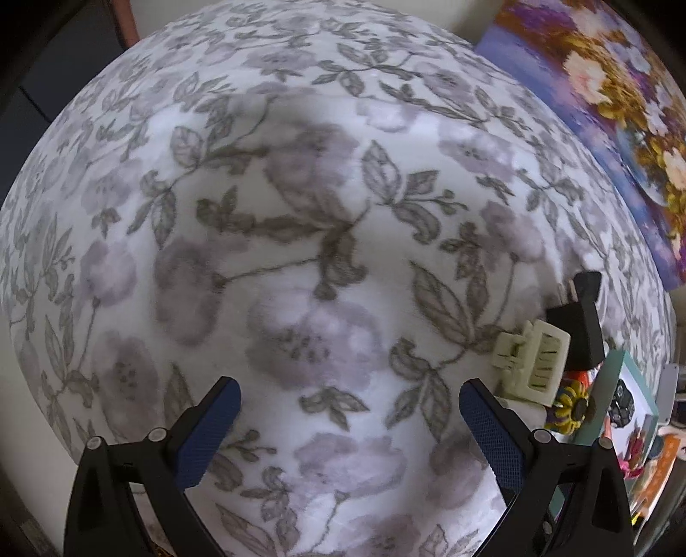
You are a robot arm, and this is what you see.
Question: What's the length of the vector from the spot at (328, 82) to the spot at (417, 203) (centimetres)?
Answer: 13.6 centimetres

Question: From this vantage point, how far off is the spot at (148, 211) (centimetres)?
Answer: 13.3 centimetres

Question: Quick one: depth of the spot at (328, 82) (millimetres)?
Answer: 166 millimetres

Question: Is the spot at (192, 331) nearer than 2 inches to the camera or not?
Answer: no

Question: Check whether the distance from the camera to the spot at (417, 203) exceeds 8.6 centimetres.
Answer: yes

